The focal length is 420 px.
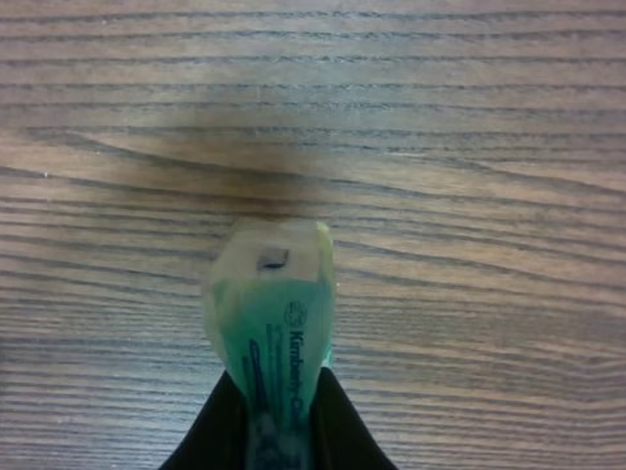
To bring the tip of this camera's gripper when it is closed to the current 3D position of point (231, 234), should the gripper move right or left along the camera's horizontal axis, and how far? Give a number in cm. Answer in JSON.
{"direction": "left", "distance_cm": 2.4}

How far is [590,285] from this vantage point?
0.167m

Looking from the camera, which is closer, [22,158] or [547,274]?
[22,158]

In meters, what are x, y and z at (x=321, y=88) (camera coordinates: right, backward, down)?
(0.003, -0.143, -0.050)

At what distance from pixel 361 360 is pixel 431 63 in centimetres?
11.0

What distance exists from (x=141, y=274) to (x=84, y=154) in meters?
0.045

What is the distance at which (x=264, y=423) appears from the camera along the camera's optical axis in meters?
0.075

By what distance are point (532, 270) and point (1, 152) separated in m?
0.194

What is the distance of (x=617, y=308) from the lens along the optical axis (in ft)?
0.557

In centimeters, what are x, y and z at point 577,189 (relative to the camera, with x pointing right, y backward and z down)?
(9.7, -15.9, -1.7)

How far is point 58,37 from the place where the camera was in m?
0.131

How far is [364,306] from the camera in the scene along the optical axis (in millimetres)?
158

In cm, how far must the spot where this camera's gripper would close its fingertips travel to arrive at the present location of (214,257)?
6.7

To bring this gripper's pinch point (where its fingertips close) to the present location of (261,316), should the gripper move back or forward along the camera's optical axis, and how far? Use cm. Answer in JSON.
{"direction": "back", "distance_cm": 1.8}

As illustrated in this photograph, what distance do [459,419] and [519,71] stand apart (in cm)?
13.3

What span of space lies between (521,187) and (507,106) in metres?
0.029

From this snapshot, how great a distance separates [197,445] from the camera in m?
0.060

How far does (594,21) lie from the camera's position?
0.149 meters

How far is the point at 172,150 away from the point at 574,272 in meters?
0.155

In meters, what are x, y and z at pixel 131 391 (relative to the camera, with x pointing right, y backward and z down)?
(-0.068, -0.154, 0.058)

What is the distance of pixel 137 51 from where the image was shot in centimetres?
13.5

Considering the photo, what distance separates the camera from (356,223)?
153 millimetres

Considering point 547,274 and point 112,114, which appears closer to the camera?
point 112,114

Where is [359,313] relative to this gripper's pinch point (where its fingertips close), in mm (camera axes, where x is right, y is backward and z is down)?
(22, -64, -5)

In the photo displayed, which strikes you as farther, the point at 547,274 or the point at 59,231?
the point at 547,274
